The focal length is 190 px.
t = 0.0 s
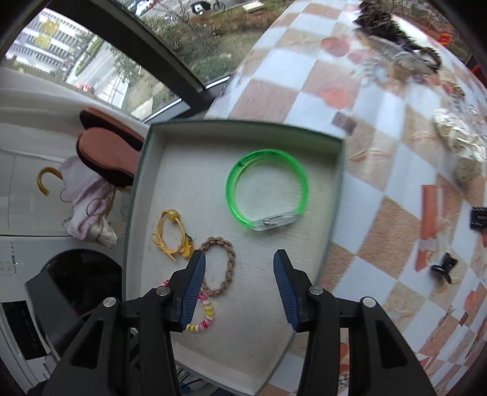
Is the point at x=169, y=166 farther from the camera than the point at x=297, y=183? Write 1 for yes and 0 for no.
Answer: 1
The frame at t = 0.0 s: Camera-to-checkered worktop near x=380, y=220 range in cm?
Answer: 14.4 cm.
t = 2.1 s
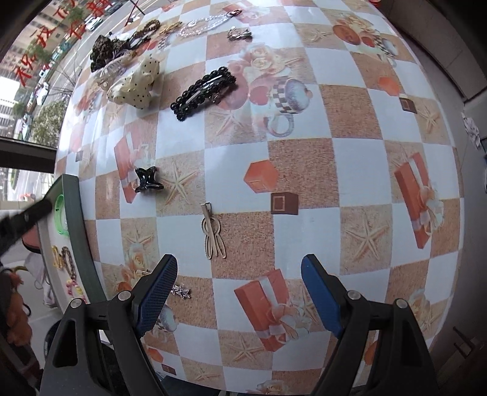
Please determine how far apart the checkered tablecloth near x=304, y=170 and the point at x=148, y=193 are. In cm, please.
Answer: 17.2 cm.
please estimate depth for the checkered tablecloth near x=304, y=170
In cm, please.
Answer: 16.4 cm.
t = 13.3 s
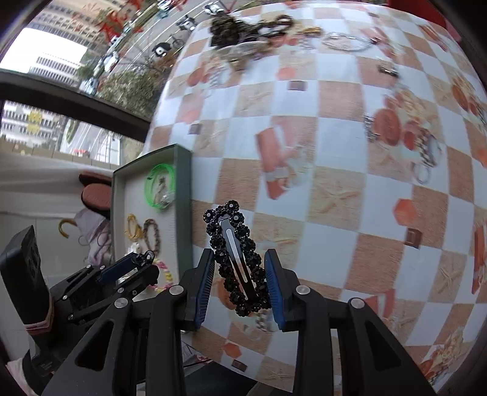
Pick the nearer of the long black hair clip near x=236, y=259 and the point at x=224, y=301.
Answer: The long black hair clip near x=236, y=259.
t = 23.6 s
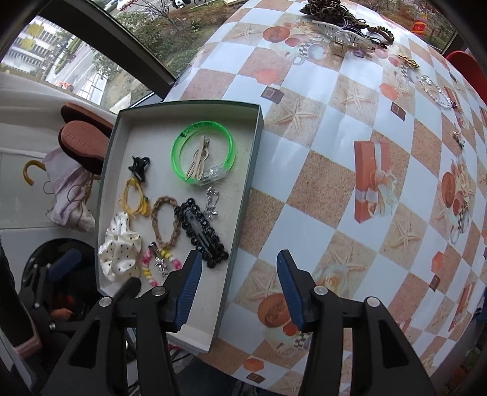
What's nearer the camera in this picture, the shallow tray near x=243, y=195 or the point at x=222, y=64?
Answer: The shallow tray near x=243, y=195.
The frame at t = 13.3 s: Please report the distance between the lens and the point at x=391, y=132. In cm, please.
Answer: 15.7 cm.
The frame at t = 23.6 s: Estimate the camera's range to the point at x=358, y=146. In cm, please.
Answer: 17.6 cm.
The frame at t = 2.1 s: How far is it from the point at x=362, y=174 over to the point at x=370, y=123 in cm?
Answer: 5.9 cm.
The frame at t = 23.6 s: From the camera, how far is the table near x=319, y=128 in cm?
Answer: 18.7 cm.
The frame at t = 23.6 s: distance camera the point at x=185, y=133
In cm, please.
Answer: 20.7 cm.
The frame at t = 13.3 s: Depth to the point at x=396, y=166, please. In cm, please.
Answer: 15.5 cm.
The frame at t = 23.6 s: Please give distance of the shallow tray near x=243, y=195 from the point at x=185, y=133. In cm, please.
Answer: 11.1 cm.
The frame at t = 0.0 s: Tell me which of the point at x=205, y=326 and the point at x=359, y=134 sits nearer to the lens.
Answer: The point at x=359, y=134.
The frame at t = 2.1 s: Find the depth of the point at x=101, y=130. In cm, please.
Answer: 22.9 cm.
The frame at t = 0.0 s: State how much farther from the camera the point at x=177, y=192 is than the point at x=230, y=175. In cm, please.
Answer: 3.7 cm.
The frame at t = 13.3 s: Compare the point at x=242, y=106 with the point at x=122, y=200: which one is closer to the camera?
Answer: The point at x=242, y=106.
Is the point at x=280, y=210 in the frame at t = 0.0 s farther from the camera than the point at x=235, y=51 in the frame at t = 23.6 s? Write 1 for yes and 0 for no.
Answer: 0
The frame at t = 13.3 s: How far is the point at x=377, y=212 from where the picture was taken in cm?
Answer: 16.6 cm.
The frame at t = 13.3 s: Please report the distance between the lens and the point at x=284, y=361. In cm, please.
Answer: 19.2 cm.
